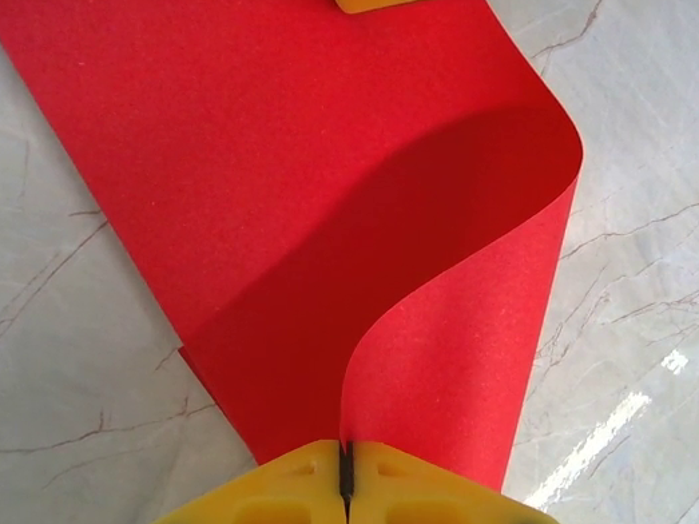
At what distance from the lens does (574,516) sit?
14.0 centimetres

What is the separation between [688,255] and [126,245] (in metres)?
0.15

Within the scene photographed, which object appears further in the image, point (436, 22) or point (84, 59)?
point (436, 22)

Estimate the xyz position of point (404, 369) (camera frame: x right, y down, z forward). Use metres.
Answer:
(0.011, 0.021, 0.102)

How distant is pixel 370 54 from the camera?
0.11 meters

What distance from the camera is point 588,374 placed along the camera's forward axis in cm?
14.1

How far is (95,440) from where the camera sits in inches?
3.65

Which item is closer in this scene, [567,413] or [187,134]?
[187,134]

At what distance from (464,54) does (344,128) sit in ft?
0.12

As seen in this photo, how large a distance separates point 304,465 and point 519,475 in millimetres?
77

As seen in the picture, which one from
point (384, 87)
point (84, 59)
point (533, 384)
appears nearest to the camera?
point (84, 59)

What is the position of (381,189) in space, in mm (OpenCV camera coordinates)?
(7, -15, 111)

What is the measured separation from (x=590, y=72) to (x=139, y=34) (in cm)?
11.1

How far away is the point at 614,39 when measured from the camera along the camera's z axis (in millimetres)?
141

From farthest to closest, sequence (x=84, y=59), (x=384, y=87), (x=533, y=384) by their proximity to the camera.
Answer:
(x=533, y=384) → (x=384, y=87) → (x=84, y=59)

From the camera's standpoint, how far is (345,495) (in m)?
0.07

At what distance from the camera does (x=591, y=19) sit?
0.14 metres

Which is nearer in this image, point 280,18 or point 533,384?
point 280,18

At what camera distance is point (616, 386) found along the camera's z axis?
0.15 metres

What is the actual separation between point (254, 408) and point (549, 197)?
0.269 feet

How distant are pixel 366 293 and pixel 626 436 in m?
0.10

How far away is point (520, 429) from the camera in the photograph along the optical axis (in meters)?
0.13

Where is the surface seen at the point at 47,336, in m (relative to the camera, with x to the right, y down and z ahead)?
(-0.052, 0.013, 0.089)
